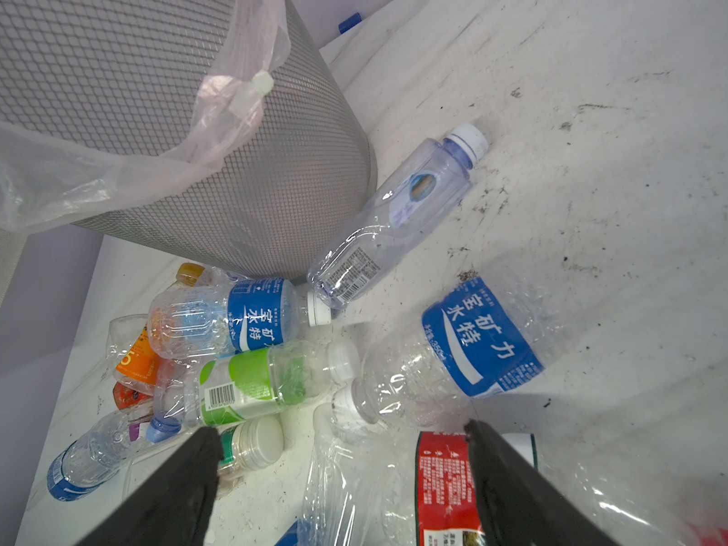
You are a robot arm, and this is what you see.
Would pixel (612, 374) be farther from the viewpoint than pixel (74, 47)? yes
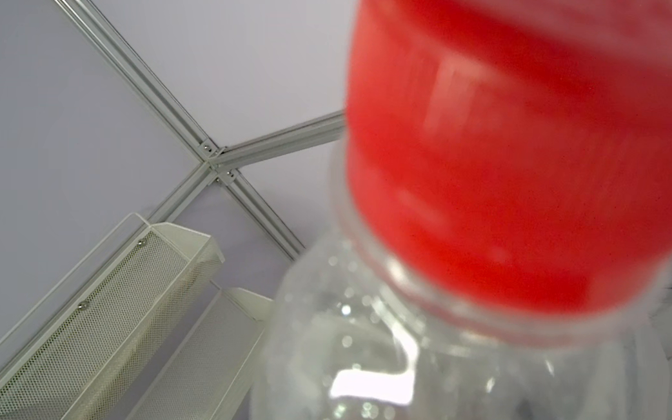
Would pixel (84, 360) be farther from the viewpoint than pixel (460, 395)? yes
